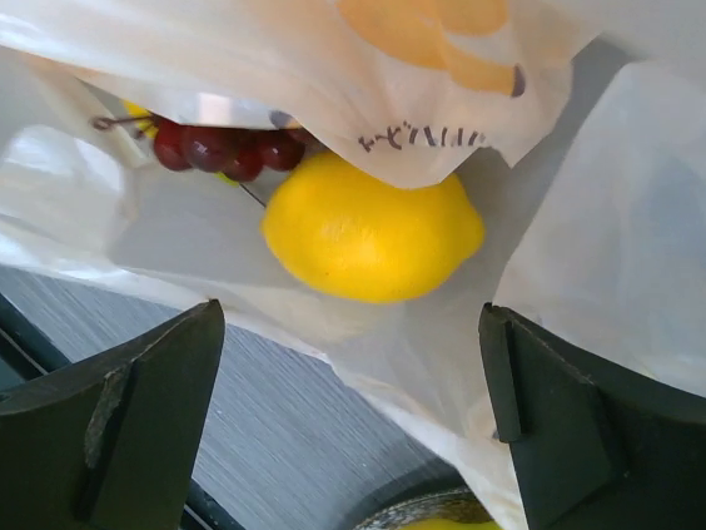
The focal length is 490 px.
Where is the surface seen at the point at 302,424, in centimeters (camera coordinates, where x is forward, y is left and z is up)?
(28.9, 3.0, -9.3)

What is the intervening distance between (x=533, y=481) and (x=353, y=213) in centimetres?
9.6

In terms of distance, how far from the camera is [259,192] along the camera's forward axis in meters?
0.236

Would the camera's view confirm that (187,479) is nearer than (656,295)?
Yes

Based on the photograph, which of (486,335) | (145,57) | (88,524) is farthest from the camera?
(486,335)

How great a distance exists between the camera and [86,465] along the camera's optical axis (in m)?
0.079

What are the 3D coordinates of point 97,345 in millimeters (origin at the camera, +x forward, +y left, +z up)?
(303, 157, -49)

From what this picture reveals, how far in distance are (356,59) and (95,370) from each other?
9.6cm

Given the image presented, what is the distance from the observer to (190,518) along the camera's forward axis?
34.9cm

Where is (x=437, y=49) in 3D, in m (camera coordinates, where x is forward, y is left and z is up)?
(0.129, -0.023, 0.057)

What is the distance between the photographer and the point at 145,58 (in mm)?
121

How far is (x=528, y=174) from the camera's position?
0.213 metres

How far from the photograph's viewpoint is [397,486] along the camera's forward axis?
29.0 cm

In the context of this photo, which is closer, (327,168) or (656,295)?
(327,168)

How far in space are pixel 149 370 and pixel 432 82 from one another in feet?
0.330

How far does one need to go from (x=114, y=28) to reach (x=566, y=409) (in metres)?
0.132

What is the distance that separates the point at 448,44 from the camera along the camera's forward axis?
128mm

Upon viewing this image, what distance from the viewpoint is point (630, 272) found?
20.5 cm

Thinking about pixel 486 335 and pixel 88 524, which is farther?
pixel 486 335

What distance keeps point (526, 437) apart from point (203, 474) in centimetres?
26.7

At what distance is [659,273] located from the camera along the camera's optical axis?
20.8 cm

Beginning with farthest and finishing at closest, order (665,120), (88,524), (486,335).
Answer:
(665,120) > (486,335) > (88,524)

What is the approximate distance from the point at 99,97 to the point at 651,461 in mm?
201
